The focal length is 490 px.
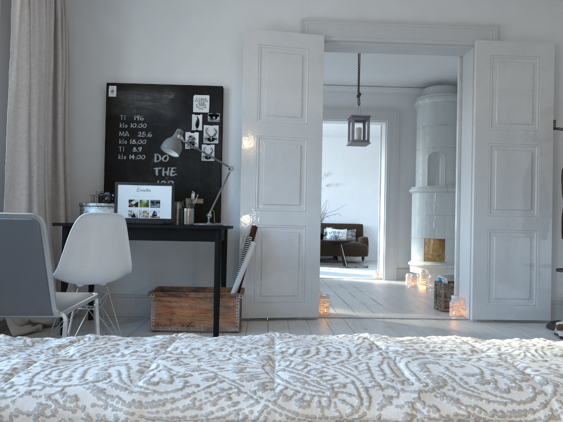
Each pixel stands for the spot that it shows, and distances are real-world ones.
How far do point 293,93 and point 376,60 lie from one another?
8.05ft

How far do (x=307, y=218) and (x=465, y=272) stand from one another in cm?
147

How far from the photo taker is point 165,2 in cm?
406

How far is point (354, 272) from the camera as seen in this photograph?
8134mm

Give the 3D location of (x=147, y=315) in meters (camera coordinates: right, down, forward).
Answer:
(-1.10, 0.78, 4.01)

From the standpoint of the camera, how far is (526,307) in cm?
405

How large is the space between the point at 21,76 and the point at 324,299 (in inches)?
111

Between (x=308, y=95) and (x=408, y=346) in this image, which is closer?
(x=408, y=346)

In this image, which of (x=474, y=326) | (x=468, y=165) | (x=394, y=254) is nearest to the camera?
(x=474, y=326)

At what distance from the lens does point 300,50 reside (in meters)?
4.00

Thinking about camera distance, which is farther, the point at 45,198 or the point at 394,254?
the point at 394,254

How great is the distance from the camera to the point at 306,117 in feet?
13.1

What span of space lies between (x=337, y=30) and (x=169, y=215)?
6.77 ft

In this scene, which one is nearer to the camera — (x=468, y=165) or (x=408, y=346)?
(x=408, y=346)

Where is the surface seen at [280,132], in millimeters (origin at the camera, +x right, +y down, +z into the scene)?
(-11, -712, 3952)

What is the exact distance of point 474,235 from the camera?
4042mm

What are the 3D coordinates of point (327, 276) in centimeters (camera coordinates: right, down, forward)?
(69, 85, 733)

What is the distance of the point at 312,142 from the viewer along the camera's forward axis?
4.00 metres

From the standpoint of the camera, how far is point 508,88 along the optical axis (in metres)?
4.07

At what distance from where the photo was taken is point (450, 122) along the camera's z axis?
261 inches

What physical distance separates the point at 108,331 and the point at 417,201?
4.67 meters

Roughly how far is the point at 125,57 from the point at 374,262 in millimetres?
7692

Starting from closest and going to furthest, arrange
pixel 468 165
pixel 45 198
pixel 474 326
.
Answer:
pixel 45 198
pixel 474 326
pixel 468 165
